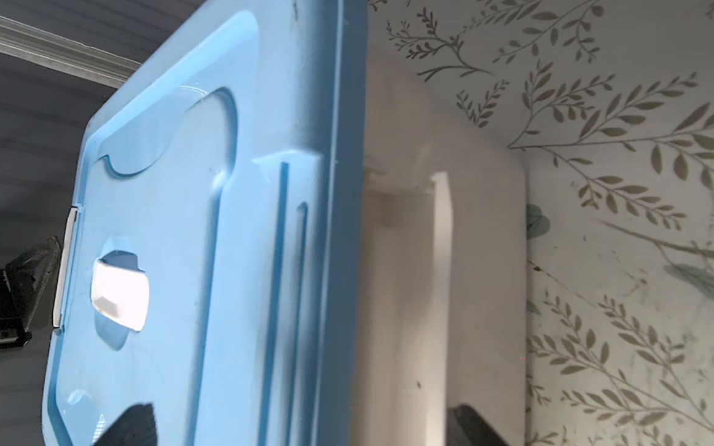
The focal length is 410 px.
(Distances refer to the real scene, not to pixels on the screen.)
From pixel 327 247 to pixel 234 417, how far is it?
54 mm

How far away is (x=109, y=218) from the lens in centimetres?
23.1

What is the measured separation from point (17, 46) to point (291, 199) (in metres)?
0.810

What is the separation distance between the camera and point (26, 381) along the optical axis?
2.237 feet

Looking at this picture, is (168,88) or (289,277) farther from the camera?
(168,88)

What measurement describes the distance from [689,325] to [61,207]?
85.2 centimetres

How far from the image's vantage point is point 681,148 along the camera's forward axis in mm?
204

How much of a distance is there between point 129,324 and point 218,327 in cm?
8.1

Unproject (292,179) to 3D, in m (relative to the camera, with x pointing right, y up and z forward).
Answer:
(-0.017, 0.011, 0.104)

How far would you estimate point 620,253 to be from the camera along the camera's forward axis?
217mm

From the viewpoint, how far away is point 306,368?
9.6 centimetres

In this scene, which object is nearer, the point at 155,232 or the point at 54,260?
the point at 155,232

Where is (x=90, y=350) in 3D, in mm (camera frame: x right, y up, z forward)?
(-157, -70, 227)

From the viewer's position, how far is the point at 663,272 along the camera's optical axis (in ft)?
0.672

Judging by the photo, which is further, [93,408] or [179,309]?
[93,408]

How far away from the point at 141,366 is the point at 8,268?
287 mm

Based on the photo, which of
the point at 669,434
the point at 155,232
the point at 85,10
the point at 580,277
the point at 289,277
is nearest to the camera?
the point at 289,277

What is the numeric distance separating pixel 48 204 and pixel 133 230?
0.666m

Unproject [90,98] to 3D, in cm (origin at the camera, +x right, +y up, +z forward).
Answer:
(-51.6, 22.5, 72.0)

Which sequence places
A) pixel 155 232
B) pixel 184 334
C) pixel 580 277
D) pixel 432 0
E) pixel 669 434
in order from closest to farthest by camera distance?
1. pixel 184 334
2. pixel 155 232
3. pixel 669 434
4. pixel 580 277
5. pixel 432 0

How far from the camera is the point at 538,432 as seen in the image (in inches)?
9.24

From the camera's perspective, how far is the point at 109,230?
0.231m

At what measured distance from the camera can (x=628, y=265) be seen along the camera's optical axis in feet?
0.701
